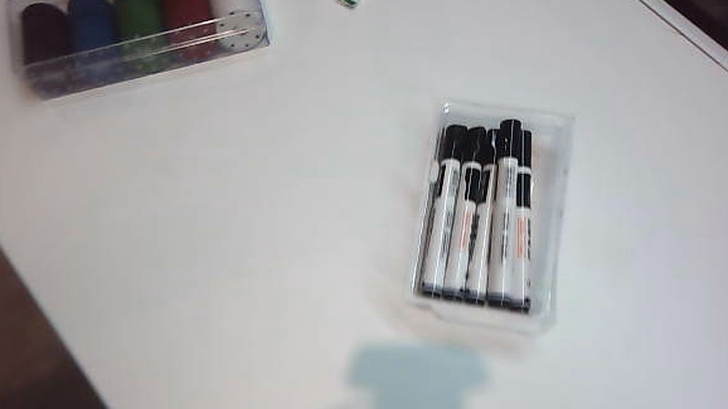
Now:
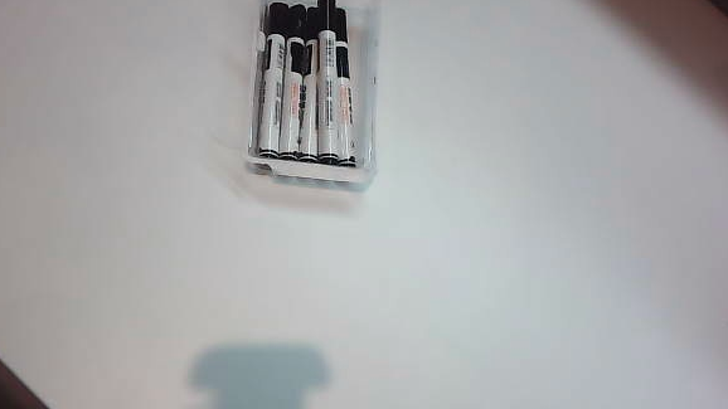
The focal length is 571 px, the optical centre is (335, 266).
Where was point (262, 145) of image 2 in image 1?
[426, 279]
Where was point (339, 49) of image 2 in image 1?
[521, 177]
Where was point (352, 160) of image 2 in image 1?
[526, 302]
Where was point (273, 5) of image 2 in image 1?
[451, 127]
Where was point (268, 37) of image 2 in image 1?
[442, 162]
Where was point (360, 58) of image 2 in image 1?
[545, 183]
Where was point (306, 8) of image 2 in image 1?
[487, 130]
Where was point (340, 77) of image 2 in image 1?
[520, 207]
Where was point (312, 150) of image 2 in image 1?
[481, 288]
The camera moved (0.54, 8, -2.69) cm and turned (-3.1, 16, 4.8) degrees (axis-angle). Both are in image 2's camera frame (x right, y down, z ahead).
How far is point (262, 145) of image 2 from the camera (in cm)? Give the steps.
Same point in image 1: (426, 279)
Lens distortion: small
Without the rotation = (426, 279) rotated by (3.1, -16, -4.8) degrees = (265, 247)
Disparity in y = 247 - 145 = 102 px
Pixels from centre = 247 - 266 = -19 px
Depth = (focal length · move down - pixels from centre · move ahead) / disparity = (571 · 8 - (-19) · (-2.69)) / 102 = (4568 - 51.11) / 102 = 4516.89 / 102 = 44.3 cm
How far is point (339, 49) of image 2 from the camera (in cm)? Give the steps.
Same point in image 1: (521, 177)
Lens distortion: small
Without the rotation = (521, 177) rotated by (3.1, -16, -4.8) degrees = (348, 142)
Disparity in y = 142 - 49 = 93 px
Pixels from centre = 142 - 266 = -124 px
Depth = (focal length · move down - pixels from centre · move ahead) / disparity = (571 · 8 - (-124) · (-2.69)) / 93 = (4568 - 333.56) / 93 = 4234.44 / 93 = 45.5 cm
